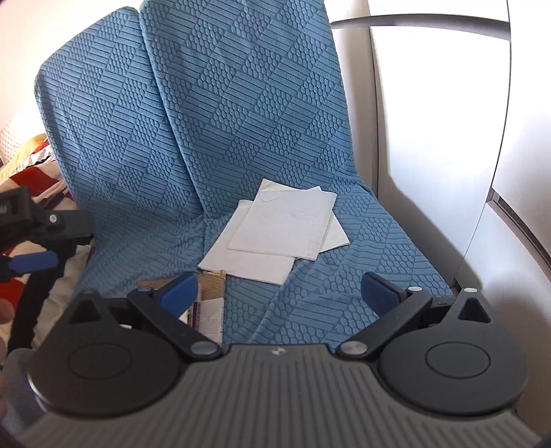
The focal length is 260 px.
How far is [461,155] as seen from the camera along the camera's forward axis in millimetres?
311

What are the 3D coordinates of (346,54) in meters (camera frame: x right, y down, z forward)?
(0.139, -0.341, 0.455)

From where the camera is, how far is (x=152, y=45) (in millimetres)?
336

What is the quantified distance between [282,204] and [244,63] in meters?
0.284

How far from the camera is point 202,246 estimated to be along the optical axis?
47.8cm

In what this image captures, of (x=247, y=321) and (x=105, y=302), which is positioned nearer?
(x=105, y=302)

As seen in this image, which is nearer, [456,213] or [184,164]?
[456,213]

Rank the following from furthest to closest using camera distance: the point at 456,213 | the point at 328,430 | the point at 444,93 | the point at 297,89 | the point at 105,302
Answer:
the point at 297,89 → the point at 456,213 → the point at 444,93 → the point at 105,302 → the point at 328,430

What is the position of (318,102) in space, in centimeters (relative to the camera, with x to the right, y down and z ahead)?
(7.3, -21.9, 46.1)

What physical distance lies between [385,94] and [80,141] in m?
0.662

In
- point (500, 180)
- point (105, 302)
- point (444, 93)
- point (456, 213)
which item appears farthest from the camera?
point (456, 213)

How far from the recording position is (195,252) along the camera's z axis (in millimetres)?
465

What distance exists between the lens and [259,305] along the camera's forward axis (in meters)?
0.344

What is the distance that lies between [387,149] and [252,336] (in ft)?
1.494

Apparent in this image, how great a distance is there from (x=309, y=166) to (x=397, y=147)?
19.0cm

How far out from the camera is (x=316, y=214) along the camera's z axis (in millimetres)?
476

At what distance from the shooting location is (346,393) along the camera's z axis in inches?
1.62

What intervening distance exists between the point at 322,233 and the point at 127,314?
378 mm

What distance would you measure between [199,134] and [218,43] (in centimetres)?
17.5

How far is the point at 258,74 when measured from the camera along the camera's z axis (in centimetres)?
41.3

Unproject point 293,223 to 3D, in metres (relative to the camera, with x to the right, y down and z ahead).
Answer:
(0.024, 0.013, 0.468)

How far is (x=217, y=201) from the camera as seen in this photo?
0.518 m
